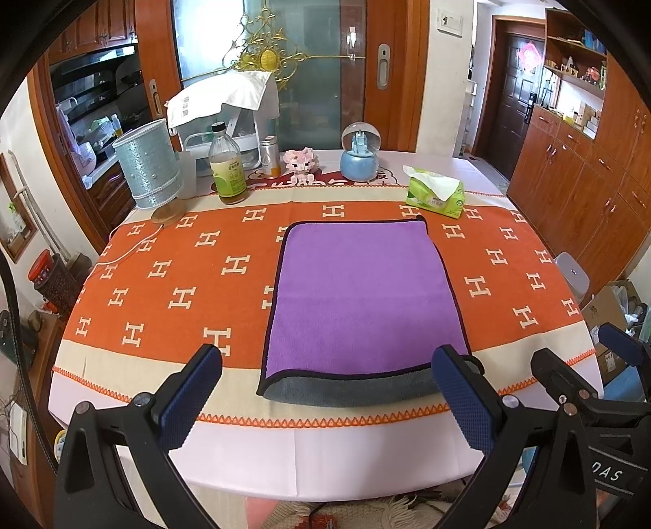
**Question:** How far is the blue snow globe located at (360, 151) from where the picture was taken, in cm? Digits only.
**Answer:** 57.3

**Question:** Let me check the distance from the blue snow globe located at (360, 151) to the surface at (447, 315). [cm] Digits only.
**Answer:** 44.5

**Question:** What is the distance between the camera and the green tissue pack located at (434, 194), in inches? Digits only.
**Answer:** 19.4

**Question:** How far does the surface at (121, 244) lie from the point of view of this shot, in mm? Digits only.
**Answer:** 496

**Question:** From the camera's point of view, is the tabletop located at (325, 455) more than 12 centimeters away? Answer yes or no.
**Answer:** Yes.

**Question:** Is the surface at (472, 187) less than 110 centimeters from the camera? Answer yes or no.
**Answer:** Yes.

